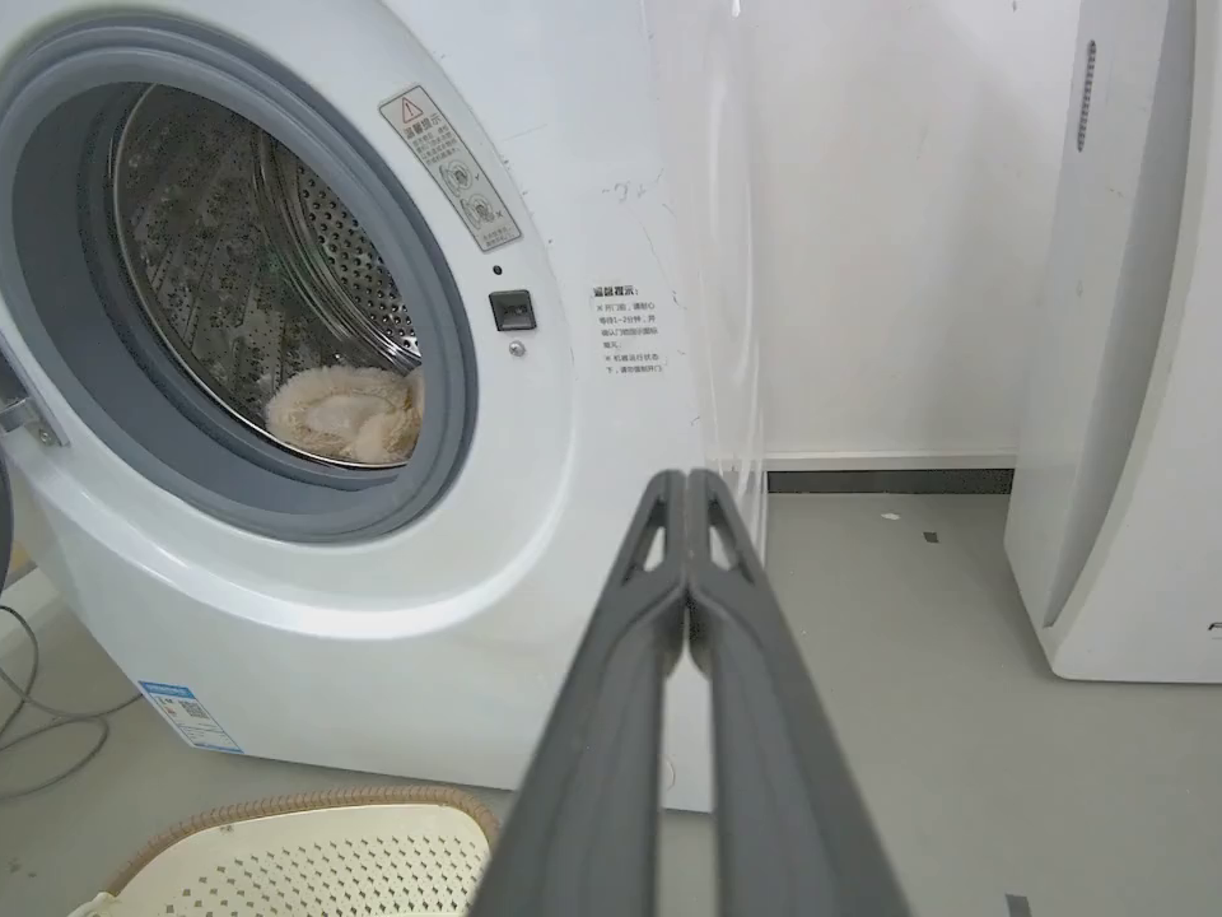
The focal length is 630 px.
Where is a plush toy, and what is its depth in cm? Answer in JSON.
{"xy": [346, 409], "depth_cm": 54.5}
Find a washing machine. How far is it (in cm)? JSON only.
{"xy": [379, 577], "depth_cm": 48.0}
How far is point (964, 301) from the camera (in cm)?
76.6
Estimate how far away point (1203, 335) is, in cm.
40.8
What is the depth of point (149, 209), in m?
0.475
